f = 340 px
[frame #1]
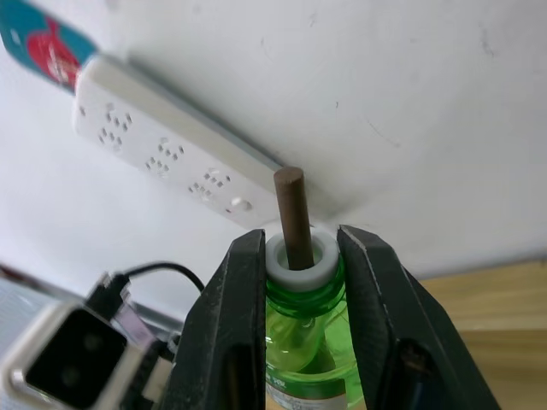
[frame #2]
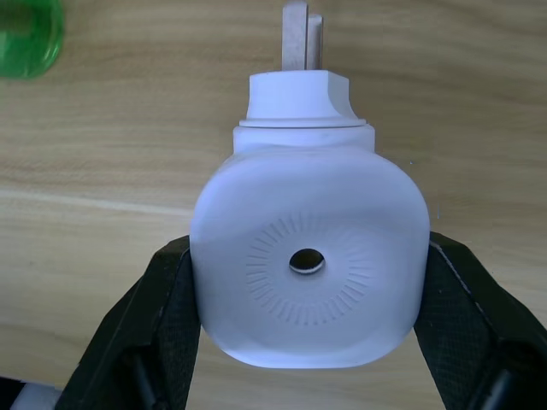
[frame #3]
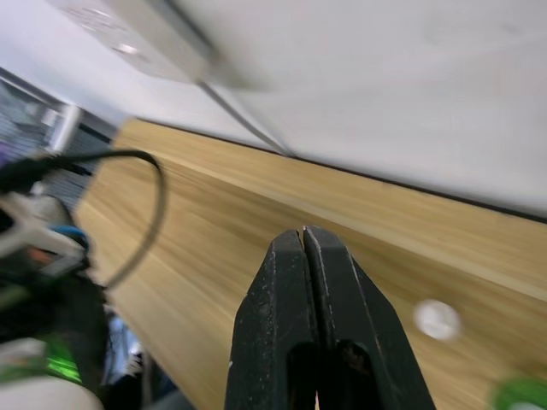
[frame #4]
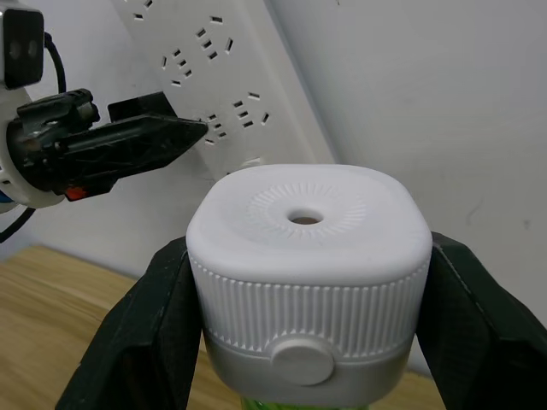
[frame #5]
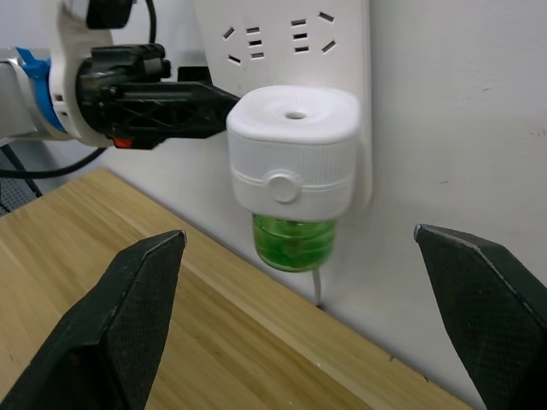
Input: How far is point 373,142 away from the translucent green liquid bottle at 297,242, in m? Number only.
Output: 0.12
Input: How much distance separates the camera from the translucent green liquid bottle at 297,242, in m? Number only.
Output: 0.16
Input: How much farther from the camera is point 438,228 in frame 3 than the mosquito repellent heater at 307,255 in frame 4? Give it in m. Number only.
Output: 0.21
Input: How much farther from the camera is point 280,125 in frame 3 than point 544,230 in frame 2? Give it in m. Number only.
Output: 0.26
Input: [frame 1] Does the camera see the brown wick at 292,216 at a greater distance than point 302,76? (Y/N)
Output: N
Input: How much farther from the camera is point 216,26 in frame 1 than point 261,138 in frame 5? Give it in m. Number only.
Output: 0.07
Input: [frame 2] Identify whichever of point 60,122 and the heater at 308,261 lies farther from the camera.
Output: point 60,122
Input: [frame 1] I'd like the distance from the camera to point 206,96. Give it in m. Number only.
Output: 0.25
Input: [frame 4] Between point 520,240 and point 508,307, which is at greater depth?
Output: point 520,240
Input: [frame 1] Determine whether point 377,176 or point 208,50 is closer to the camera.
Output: point 208,50
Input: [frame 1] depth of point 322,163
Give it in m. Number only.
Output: 0.27
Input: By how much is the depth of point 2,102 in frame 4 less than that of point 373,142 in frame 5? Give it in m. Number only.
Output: 0.05
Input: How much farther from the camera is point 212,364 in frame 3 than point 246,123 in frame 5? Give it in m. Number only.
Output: 0.21
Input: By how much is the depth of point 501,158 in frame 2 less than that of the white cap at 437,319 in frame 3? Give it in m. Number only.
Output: 0.14
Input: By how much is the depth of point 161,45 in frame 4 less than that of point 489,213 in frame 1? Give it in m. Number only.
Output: 0.05
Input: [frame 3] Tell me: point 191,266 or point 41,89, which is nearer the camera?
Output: point 191,266
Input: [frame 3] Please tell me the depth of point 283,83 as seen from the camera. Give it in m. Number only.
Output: 0.27
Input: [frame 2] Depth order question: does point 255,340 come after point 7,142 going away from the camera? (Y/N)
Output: N
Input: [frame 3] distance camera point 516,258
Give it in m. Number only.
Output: 0.24
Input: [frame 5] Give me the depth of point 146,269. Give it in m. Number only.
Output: 0.07
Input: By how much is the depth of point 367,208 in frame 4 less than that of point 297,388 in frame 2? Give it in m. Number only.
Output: 0.05
